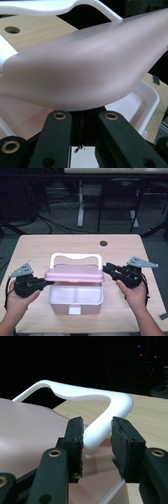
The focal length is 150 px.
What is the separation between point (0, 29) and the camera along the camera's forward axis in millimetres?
467

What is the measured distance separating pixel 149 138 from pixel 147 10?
269mm

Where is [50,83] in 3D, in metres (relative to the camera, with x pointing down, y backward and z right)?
(0.000, -0.077, -0.017)

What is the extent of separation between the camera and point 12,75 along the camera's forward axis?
91 millimetres

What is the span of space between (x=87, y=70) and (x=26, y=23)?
1.856 feet

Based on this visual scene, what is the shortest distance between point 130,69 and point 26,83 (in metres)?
0.060

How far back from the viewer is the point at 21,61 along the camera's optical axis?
8.4 centimetres

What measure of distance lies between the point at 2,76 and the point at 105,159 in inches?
3.19

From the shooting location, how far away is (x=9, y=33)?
476 millimetres

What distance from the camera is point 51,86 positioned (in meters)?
0.078

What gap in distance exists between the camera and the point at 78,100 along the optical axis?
0.255 ft

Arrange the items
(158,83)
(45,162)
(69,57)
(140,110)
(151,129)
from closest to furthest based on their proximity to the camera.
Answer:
1. (45,162)
2. (69,57)
3. (140,110)
4. (151,129)
5. (158,83)

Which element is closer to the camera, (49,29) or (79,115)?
(79,115)

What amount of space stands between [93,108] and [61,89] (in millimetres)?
20

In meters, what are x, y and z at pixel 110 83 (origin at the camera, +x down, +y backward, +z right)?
(0.000, -0.079, 0.013)

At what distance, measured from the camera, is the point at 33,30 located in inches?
20.82

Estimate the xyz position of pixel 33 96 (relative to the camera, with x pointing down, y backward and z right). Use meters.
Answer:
(0.008, -0.088, -0.030)

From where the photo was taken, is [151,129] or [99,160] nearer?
[99,160]

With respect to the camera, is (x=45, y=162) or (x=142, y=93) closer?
(x=45, y=162)

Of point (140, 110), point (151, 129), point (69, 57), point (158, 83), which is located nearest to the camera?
point (69, 57)

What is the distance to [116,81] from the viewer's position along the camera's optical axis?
0.267ft

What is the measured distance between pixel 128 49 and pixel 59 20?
625 millimetres

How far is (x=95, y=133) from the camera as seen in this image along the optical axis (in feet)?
0.269
